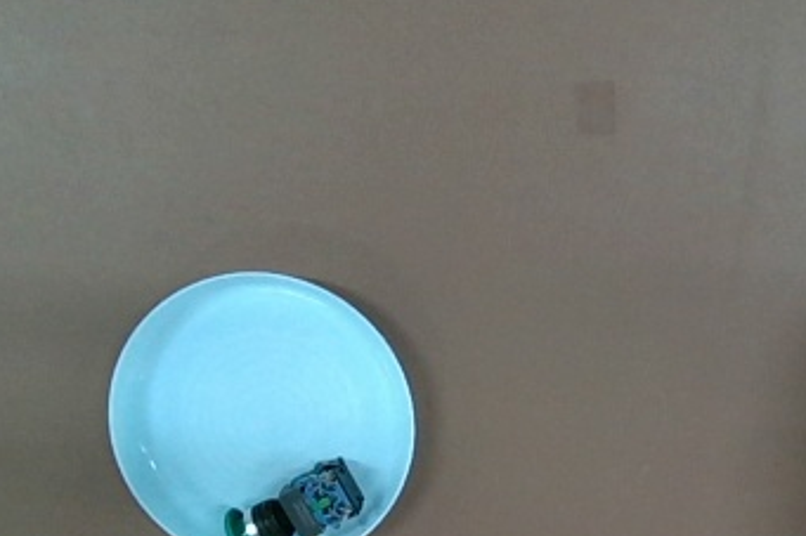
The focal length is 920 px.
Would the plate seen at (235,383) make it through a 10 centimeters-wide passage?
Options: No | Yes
No
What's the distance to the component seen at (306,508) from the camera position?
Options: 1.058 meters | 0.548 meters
0.548 meters
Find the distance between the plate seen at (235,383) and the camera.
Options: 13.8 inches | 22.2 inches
22.2 inches
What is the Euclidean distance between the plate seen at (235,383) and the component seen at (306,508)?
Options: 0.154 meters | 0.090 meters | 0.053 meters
0.090 meters
